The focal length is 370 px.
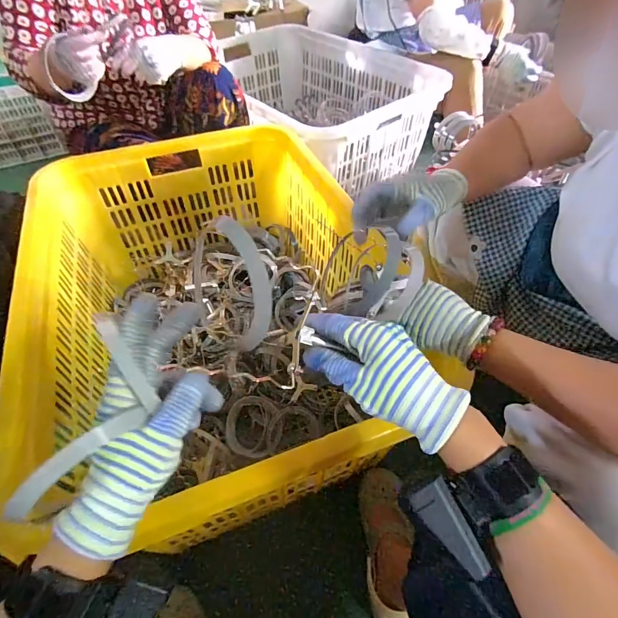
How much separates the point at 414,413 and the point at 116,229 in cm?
94.7

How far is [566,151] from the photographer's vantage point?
1.956ft

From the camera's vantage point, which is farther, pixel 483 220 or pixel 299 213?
pixel 299 213

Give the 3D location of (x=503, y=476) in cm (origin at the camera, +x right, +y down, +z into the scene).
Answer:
(13.2, 11.4, 25.4)

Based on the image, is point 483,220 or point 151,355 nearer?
point 151,355

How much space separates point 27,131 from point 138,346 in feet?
6.134

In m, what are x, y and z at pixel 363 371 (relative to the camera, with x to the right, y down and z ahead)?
(0.042, 0.048, 0.286)

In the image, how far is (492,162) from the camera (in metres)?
0.620

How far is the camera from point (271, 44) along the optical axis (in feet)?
5.055

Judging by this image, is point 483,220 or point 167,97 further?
point 167,97

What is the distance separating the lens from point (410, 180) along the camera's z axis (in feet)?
1.544

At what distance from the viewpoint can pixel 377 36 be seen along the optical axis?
1.385m

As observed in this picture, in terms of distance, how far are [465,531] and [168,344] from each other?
0.252m

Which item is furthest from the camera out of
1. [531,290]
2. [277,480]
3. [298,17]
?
[298,17]

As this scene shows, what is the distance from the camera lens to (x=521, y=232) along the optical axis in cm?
61.7

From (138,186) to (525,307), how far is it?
35.22 inches

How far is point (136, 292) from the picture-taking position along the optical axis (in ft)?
3.513

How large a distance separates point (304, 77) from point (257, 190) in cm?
90.5

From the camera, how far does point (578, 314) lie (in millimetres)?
547

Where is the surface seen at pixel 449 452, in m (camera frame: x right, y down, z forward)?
(0.106, 0.108, 0.282)

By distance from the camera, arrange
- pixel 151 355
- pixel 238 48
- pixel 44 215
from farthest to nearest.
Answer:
pixel 238 48 → pixel 44 215 → pixel 151 355

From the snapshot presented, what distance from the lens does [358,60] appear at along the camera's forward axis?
139.1 centimetres

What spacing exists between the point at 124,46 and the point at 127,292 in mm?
587
